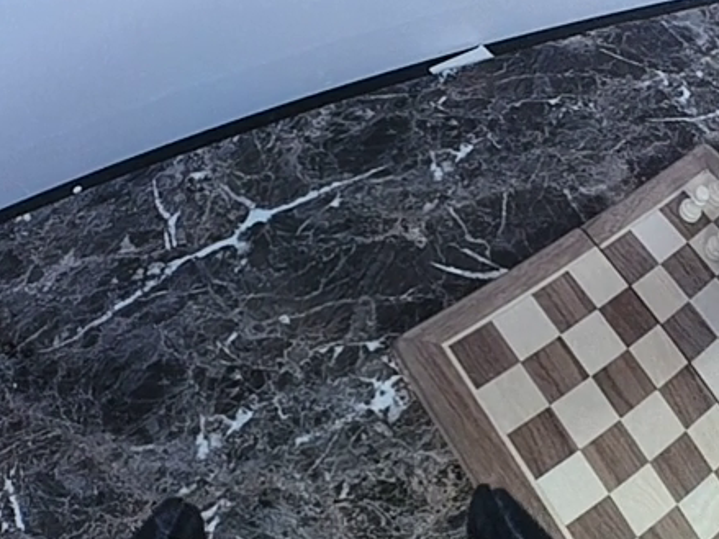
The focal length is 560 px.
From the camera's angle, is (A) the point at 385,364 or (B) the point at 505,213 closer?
(A) the point at 385,364

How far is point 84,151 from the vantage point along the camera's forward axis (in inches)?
17.35

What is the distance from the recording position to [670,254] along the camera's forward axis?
0.331 metres

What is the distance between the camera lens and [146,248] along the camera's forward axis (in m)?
0.402

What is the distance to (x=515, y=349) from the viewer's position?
1.037 ft

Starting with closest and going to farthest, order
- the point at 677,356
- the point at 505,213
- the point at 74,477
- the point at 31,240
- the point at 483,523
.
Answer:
the point at 483,523
the point at 677,356
the point at 74,477
the point at 505,213
the point at 31,240

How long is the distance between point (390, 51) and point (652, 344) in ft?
1.048

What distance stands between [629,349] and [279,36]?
1.114 ft

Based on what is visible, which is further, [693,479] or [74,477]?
[74,477]

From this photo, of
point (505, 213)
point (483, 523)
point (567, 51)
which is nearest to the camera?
point (483, 523)

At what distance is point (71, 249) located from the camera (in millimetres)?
408

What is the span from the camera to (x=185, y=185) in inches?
16.72

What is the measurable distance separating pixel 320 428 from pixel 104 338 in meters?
0.168

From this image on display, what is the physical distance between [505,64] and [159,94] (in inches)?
11.58

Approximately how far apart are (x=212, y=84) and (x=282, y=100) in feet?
0.220

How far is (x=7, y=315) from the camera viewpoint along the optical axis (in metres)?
0.385

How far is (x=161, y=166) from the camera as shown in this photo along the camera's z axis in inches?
17.22

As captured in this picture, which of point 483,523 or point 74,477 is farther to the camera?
point 74,477

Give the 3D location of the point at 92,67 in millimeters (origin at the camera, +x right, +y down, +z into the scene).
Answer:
(-203, -152, 376)

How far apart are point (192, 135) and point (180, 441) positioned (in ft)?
0.873

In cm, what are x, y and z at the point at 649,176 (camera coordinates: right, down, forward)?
(22.4, -6.7, 39.0)

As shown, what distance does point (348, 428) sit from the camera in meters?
0.329

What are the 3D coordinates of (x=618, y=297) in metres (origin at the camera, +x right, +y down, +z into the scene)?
(0.159, 0.019, 0.322)
